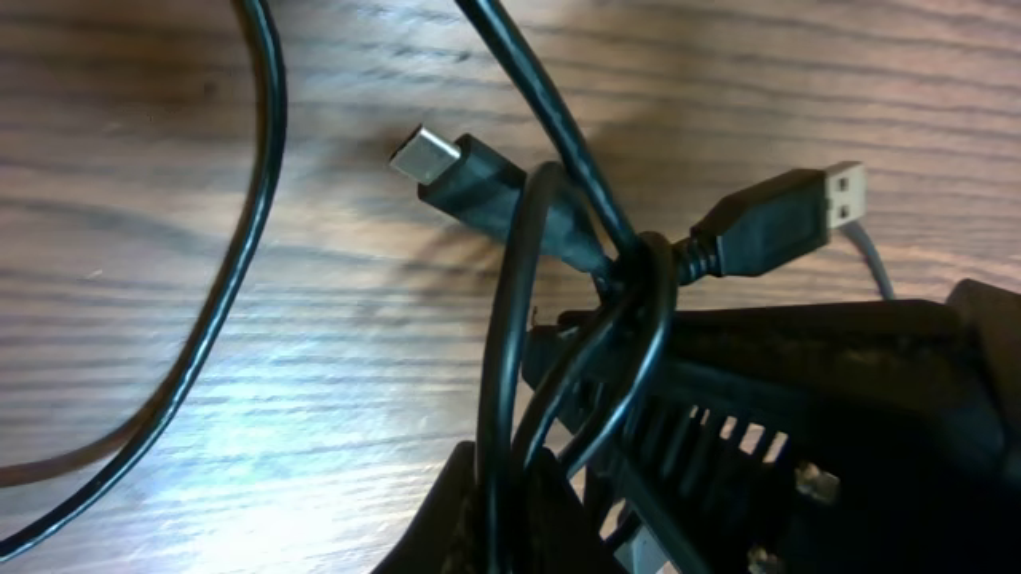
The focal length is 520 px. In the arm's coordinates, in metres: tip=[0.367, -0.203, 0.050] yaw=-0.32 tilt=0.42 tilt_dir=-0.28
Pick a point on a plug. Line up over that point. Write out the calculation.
Plug: at (469, 180)
Going straight down, the gripper lands at: (421, 324)
Error right in the image ~ 0.000 m
Error up in the image ~ 0.051 m
Image right, in the arm's axes = (cos(yaw), sin(yaw)) = (cos(-0.32), sin(-0.32)) = (0.949, -0.315)
Image up, in the arm's axes = (-sin(yaw), cos(yaw)) = (0.315, 0.949)
Move = error right * image right + error up * image up = 0.000 * (0.949, -0.315) + 0.051 * (0.315, 0.949) = (0.016, 0.048) m
New position = tip + move = (0.367, -0.203) + (0.016, 0.048) = (0.383, -0.155) m
Distance to move = sqrt(0.016**2 + 0.048**2) = 0.051 m
Lined up before moving (within 0.02 m)? 0.051 >= 0.02, so no
